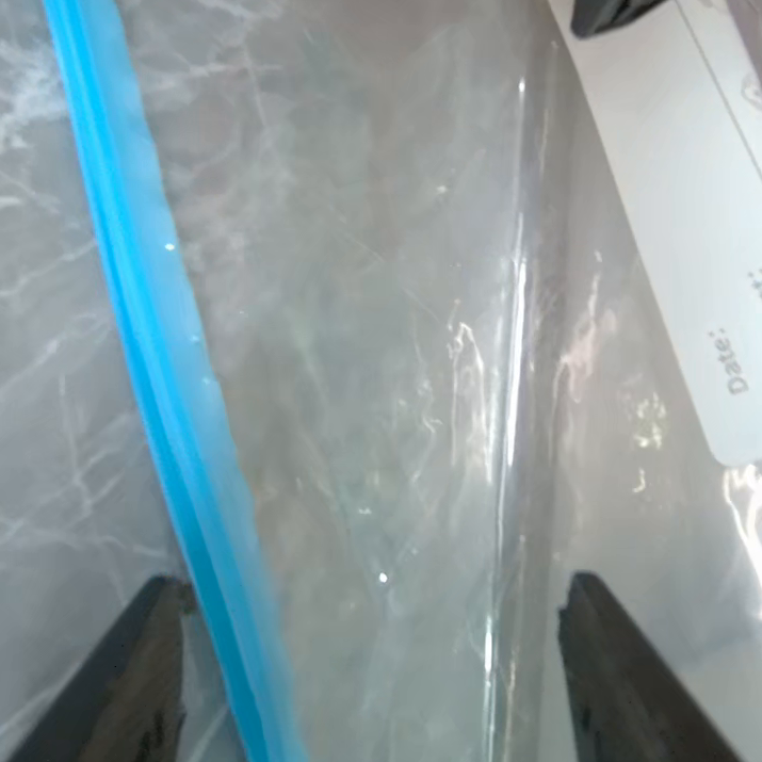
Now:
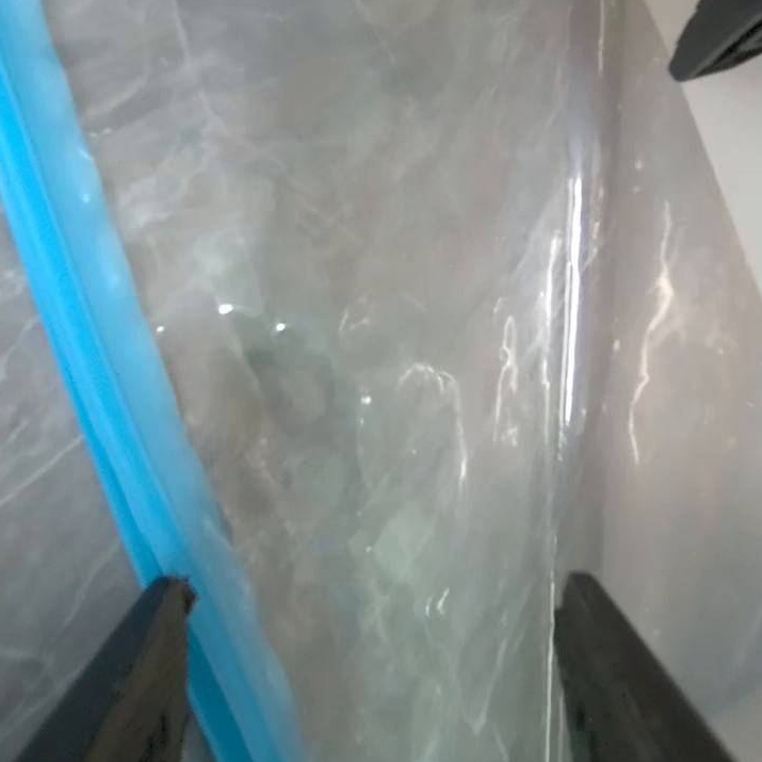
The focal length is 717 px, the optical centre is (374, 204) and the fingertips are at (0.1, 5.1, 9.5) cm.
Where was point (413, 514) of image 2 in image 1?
[400, 494]
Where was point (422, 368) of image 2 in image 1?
[414, 373]
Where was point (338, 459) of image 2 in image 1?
[346, 444]
